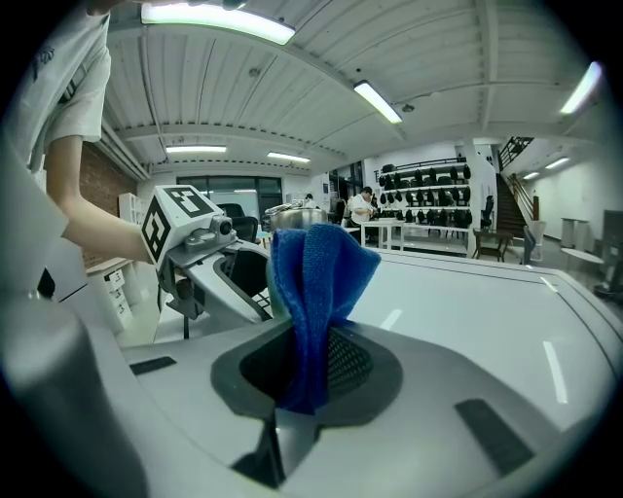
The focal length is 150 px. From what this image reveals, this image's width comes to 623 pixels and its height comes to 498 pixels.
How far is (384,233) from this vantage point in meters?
3.485

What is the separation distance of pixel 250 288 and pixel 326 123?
3.411m

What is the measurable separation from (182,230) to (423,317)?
0.292m

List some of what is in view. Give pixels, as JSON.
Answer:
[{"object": "blue cloth", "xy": [313, 282]}]

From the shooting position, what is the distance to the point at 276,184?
16.382 feet

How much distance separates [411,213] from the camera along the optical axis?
2758 millimetres

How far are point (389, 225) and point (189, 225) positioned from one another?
2.464 metres

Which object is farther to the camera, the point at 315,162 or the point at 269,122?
the point at 315,162

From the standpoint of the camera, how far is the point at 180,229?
0.372ft

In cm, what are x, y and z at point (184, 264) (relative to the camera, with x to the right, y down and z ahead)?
(-11.9, 1.7, 11.0)

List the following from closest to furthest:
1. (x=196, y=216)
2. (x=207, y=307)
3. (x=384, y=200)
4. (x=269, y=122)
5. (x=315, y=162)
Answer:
(x=207, y=307)
(x=196, y=216)
(x=269, y=122)
(x=384, y=200)
(x=315, y=162)

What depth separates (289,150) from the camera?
3584mm

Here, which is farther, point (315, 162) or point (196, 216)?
point (315, 162)

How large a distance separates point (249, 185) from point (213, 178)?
1.177 m

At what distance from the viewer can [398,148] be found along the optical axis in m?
3.002

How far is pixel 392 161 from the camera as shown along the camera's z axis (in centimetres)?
584.2

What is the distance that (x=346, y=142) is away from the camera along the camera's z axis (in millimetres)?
3308

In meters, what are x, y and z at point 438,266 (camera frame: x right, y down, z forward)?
(0.296, 0.050, 0.280)
